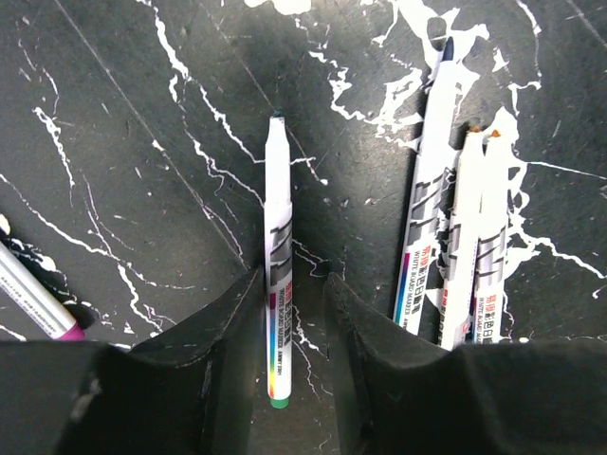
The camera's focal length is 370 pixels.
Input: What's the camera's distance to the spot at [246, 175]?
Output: ~13.1cm
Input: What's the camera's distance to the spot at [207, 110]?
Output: ~12.2cm
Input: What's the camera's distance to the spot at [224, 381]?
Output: ~7.5cm
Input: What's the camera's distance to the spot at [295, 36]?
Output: ~11.3cm
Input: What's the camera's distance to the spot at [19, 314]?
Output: ~15.6cm
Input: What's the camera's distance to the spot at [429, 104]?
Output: ~11.9cm
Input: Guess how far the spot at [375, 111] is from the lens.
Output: ~12.3cm
